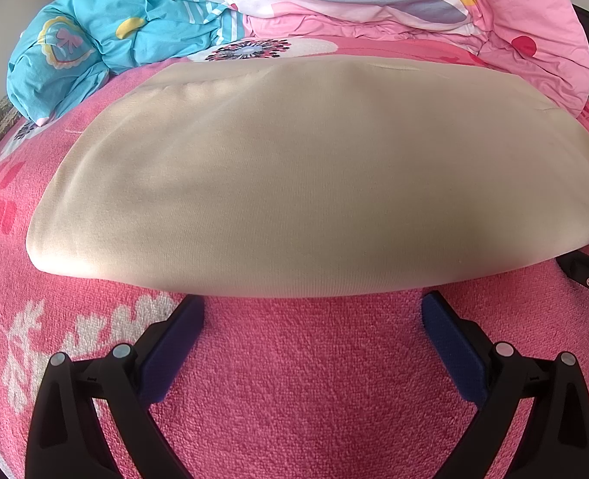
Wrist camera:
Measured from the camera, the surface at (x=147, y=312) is 11.5cm away.
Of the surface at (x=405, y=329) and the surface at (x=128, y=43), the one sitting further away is the surface at (x=128, y=43).
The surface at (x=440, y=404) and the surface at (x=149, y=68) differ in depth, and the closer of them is the surface at (x=440, y=404).
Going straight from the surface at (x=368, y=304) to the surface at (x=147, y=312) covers 10.7cm.
